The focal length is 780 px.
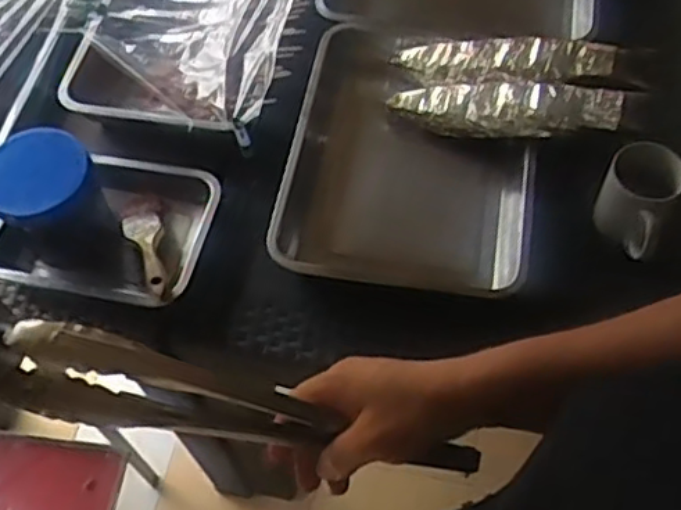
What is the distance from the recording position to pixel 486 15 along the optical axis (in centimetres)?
144.1

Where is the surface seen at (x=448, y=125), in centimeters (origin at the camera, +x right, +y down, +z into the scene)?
(13.8, -16.5, 99.3)

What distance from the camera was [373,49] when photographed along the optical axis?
1057 millimetres

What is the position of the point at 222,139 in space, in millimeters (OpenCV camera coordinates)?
(-145, -143, 961)

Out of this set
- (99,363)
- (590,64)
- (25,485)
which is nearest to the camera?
(99,363)

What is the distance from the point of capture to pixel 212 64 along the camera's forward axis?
100.5 cm

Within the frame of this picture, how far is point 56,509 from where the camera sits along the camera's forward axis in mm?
1359

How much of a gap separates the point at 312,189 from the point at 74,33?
37.9cm

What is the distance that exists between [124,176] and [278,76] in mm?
231

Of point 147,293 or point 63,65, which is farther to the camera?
point 63,65

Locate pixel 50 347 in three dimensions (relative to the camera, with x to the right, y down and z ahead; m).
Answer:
(-0.181, 0.058, 0.489)

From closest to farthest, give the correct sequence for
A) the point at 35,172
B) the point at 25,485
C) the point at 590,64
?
1. the point at 35,172
2. the point at 590,64
3. the point at 25,485

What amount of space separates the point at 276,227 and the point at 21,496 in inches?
30.68

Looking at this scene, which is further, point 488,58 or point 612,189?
point 488,58

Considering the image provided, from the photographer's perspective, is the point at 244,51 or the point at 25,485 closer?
the point at 244,51

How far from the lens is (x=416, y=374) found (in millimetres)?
538

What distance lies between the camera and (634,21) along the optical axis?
1.64m

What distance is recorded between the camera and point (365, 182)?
1.05 meters

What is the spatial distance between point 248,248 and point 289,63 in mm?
248

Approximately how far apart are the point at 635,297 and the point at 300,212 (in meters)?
0.44

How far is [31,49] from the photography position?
104.3 cm

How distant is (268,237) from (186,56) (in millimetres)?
293

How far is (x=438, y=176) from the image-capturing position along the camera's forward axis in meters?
1.03
